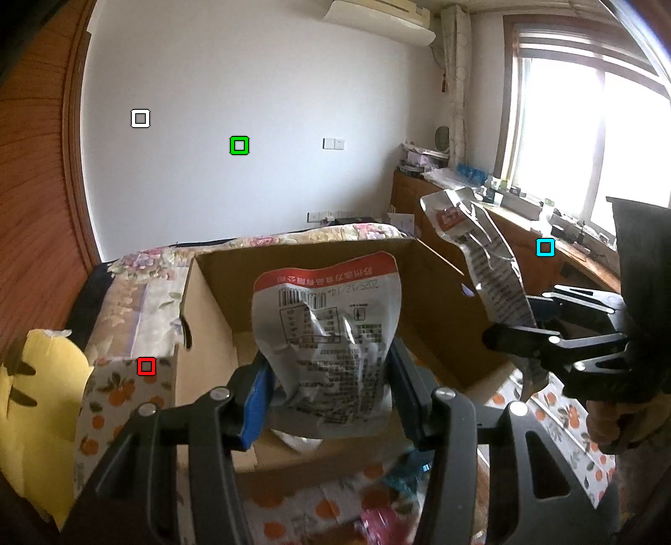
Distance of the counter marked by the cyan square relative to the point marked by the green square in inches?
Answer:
Somewhere around 76.9 in.
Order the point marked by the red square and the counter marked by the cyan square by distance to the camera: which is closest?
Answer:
The point marked by the red square is nearer.
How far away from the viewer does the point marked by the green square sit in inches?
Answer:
I'd estimate 59.7 in.
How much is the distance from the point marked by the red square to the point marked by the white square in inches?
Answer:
That's roughly 69.9 in.
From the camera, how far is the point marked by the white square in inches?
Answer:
43.2 in.
